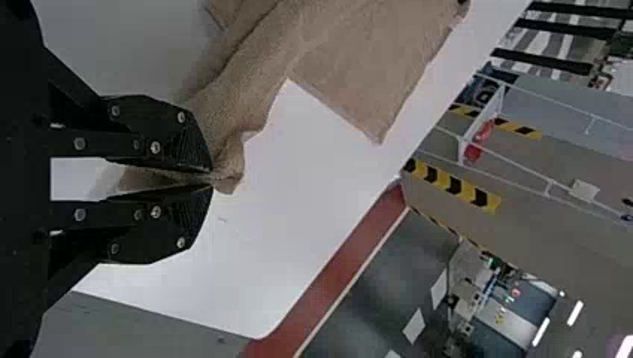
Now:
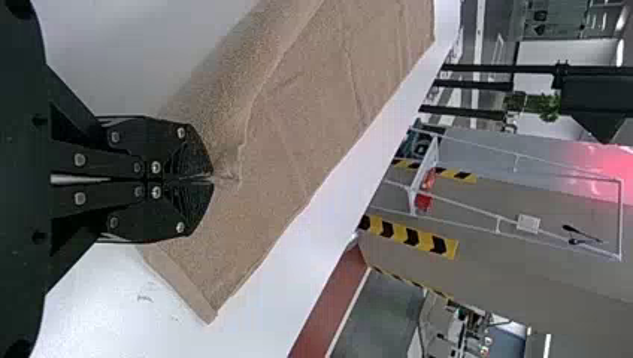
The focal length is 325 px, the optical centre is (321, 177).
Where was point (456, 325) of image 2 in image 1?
[485, 273]
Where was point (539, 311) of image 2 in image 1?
[571, 276]
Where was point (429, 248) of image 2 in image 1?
[470, 199]
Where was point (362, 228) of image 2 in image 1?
[406, 170]
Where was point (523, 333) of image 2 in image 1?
[555, 293]
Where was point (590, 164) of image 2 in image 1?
out of view
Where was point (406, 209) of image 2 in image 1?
[455, 158]
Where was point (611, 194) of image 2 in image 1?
out of view
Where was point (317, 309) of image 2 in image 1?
[352, 237]
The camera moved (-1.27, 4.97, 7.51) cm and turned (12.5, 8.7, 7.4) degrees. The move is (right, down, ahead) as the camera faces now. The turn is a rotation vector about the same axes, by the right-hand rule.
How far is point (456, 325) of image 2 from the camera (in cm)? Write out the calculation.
In image 1: (485, 273)
Lens distortion: small
Without the rotation = (485, 273) rotated by (-12.5, -8.7, -7.4) degrees = (453, 327)
Shift in x = 453 - 456 = -3 px, too small to triangulate
Depth ≈ 758.9 cm
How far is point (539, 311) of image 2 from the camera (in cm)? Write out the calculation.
In image 1: (571, 276)
Lens distortion: small
Without the rotation = (571, 276) rotated by (-12.5, -8.7, -7.4) degrees = (530, 314)
Shift in x = 530 - 539 = -9 px, too small to triangulate
Depth ≈ 215.6 cm
